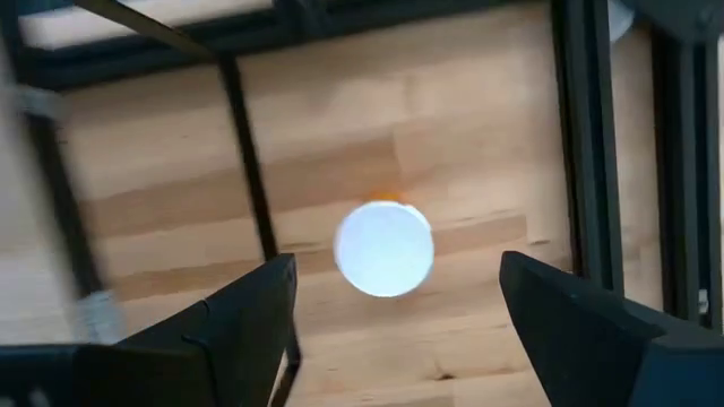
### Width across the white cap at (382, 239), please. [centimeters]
Approximately 4.6 cm.

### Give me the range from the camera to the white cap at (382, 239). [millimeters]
Somewhere near 170 mm.

